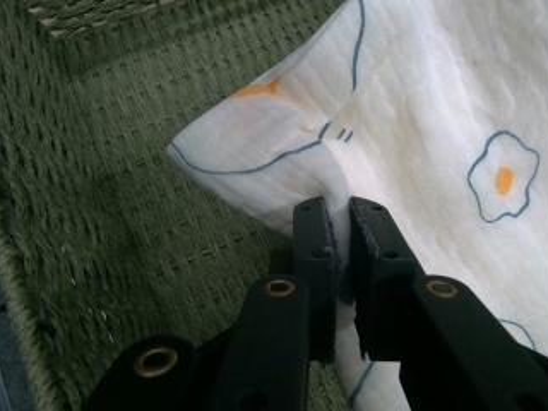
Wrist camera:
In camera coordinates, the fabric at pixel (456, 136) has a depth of 11 centimeters.
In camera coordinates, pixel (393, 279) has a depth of 7 centimeters.
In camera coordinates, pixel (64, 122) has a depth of 24 centimeters.
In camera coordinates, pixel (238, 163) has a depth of 10 centimeters.
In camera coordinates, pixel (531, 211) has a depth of 11 centimeters.
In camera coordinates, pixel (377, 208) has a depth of 9 centimeters.
